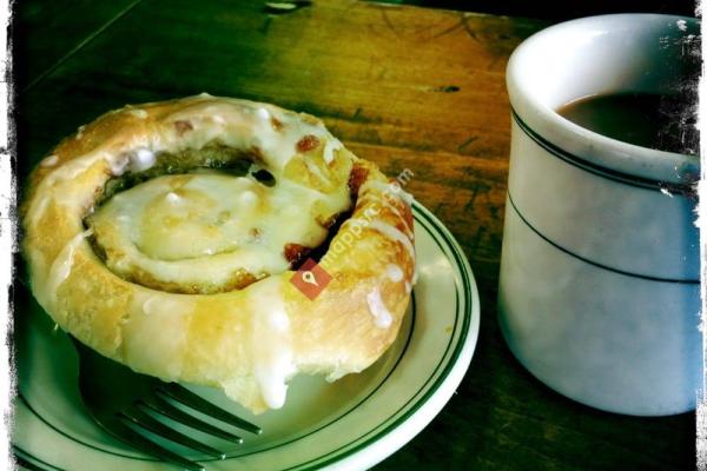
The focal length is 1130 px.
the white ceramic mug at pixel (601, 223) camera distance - 30.2 centimeters
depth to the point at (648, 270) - 30.3 centimeters
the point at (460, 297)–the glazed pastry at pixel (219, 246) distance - 7.6 centimeters
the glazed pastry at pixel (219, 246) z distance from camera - 33.7 centimeters
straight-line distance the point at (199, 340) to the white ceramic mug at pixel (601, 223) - 11.4 centimeters
